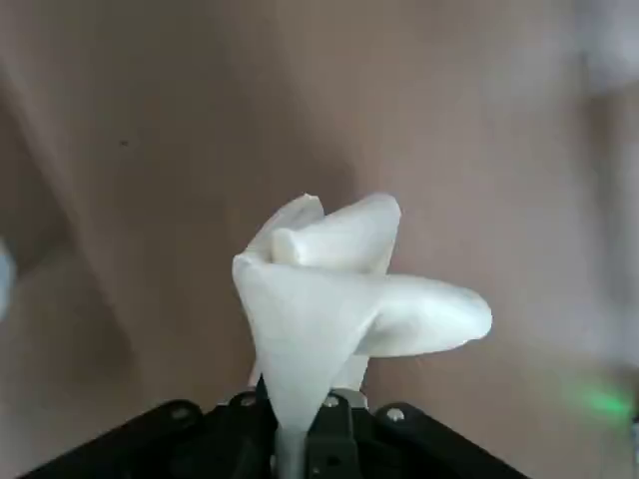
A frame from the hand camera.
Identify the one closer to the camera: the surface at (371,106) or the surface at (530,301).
the surface at (371,106)

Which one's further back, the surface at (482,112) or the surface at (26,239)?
the surface at (482,112)

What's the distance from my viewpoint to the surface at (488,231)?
approximately 47.1cm

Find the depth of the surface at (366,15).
approximately 37.6cm

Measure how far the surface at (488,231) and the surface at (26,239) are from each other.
approximately 45.3cm

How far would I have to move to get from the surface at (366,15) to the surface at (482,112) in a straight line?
approximately 18.1cm

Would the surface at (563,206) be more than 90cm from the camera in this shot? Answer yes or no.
no

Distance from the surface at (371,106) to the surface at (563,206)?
approximately 34.5cm

